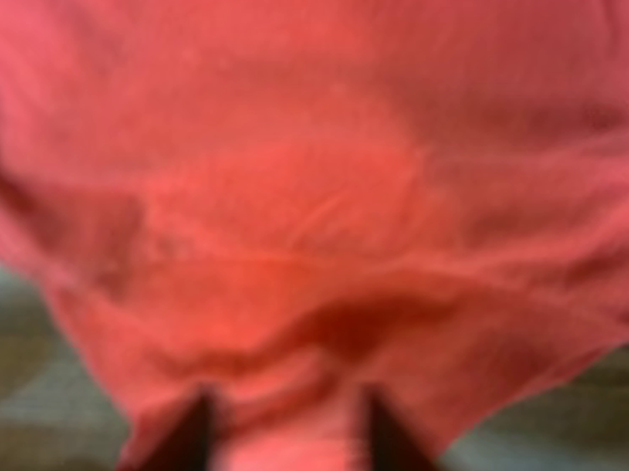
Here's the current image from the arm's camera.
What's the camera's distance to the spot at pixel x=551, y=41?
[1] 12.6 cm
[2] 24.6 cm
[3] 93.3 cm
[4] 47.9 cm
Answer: [1] 12.6 cm
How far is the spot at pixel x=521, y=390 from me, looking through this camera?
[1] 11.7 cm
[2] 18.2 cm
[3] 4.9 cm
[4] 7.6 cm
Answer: [2] 18.2 cm
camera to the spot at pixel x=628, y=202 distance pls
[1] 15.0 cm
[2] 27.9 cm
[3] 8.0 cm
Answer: [1] 15.0 cm
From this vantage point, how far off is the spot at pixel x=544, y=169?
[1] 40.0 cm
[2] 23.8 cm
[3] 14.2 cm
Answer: [3] 14.2 cm
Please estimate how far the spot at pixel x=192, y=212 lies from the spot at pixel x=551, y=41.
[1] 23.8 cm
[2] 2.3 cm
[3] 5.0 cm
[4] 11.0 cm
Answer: [4] 11.0 cm
